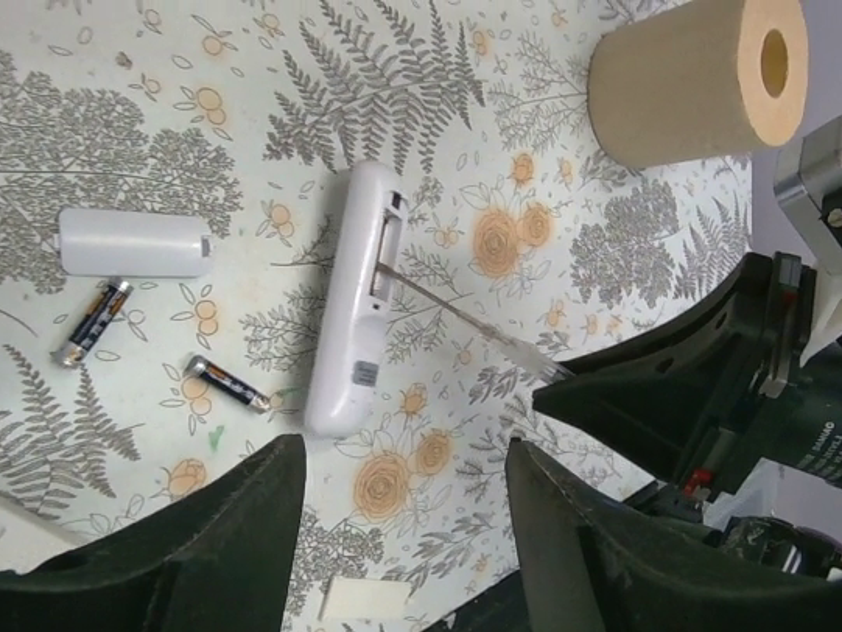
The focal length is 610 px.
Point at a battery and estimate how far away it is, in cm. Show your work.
Pixel: (117, 288)
Endpoints: (62, 364), (125, 281)
Span in the image = sqrt((125 - 62)^2 + (364 - 281)^2) = 104 px
Actual span ≈ 4.2 cm
Depth = focal length * actual span / span in the image = 610 * 4.2 / 104 = 24.6 cm
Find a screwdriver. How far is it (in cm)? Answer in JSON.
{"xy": [519, 351], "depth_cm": 32.4}
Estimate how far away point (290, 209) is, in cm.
30.8
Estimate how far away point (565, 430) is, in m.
0.465
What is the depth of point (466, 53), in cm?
36.5
